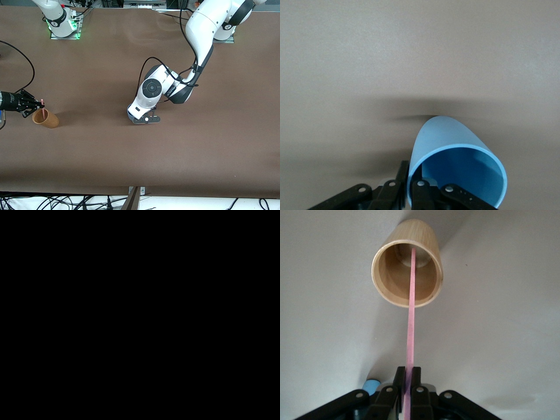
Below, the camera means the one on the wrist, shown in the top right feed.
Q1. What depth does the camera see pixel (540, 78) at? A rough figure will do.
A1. Approximately 0.23 m

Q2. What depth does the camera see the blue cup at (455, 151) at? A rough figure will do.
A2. Approximately 0.22 m

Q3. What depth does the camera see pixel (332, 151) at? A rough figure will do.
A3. Approximately 0.22 m

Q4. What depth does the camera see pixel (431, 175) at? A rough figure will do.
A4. Approximately 0.18 m

